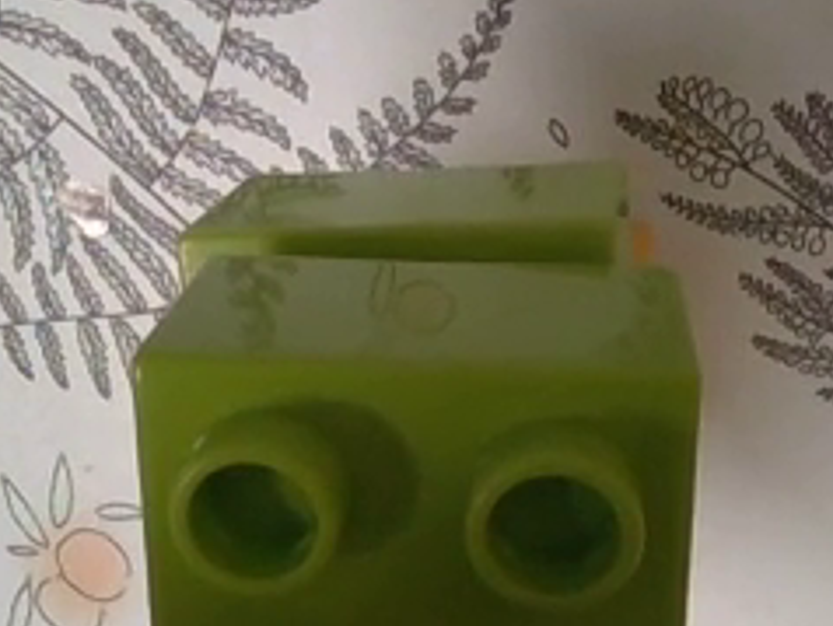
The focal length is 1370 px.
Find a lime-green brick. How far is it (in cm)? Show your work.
Position in the image: (533, 211)
Endpoints: (196, 223), (623, 212)
Size in the image = √((623 - 196)² + (223 - 212)²) = 427 px
True size ≈ 3.1 cm
Depth = focal length · true size / size in the image = 1370 · 3.1 / 427 = 9.9 cm
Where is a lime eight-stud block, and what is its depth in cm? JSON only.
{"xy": [425, 382], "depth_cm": 7.5}
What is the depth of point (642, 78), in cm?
14.6
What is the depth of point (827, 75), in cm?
14.1
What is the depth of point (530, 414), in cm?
7.5
